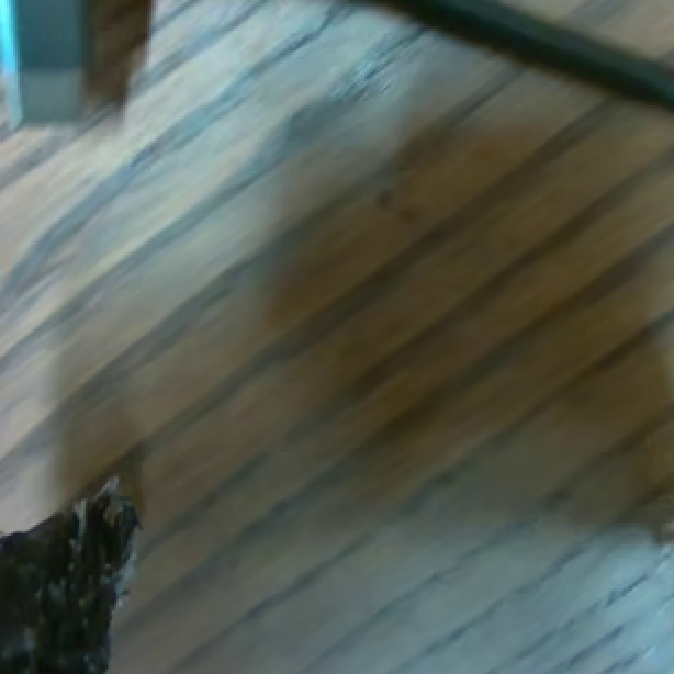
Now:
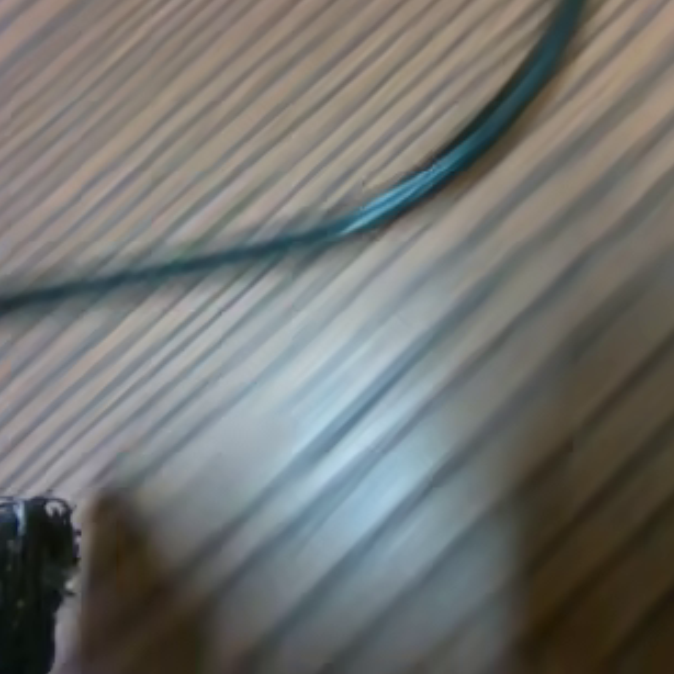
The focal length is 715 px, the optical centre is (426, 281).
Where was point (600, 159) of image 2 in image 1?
out of view
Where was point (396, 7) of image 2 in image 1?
out of view
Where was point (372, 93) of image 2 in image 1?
out of view
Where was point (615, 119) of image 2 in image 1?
out of view
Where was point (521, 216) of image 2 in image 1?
out of view
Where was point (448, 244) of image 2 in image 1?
out of view
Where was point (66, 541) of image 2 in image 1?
on the gripper
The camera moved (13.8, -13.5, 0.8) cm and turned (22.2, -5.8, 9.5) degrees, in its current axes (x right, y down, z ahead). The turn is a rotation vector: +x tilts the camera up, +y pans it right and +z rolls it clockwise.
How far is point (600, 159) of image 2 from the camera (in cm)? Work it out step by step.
Same point in image 1: out of view, so can't triangulate
Depth by eye ~ 11.0 cm
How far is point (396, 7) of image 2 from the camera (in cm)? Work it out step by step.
Same point in image 1: out of view, so can't triangulate
Depth by eye ~ 11.9 cm
